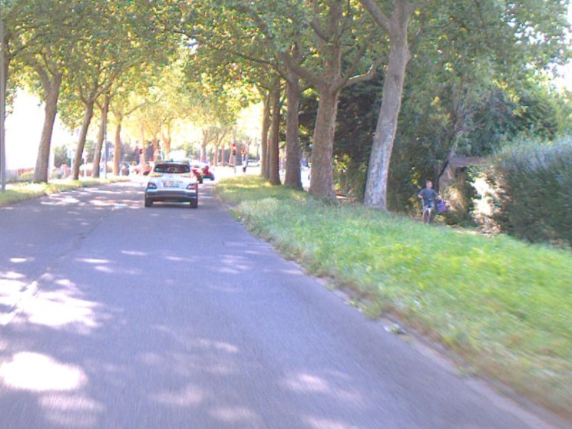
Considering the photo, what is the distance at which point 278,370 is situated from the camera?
9.25 m

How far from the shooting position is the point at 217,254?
21.0 meters

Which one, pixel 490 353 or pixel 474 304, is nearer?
pixel 490 353

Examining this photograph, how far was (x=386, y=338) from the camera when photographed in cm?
1108

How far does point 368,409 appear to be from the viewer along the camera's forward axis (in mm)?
7891

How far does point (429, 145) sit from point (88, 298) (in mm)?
41498

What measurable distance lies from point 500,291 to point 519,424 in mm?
5109

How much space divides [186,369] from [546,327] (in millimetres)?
3219

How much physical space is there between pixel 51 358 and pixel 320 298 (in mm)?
5399

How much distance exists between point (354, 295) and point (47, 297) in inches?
146

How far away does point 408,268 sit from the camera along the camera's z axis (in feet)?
49.6

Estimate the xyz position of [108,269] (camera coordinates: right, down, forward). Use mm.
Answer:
(-2518, 749, 17538)

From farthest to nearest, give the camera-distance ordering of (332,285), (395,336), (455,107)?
(455,107)
(332,285)
(395,336)

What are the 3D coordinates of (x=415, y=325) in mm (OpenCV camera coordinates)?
(1207, 991, 11955)

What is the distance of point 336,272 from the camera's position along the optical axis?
16867mm

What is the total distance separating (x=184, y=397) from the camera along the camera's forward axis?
26.5 ft

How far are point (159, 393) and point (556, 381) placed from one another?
260cm

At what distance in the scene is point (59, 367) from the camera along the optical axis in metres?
9.00

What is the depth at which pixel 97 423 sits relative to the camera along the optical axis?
7.20 m

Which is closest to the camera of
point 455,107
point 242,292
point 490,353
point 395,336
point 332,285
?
point 490,353

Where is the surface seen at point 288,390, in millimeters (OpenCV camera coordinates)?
(8, 1118, 8388)

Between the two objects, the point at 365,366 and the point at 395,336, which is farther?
the point at 395,336

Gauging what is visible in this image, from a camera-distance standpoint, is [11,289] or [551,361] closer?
[551,361]
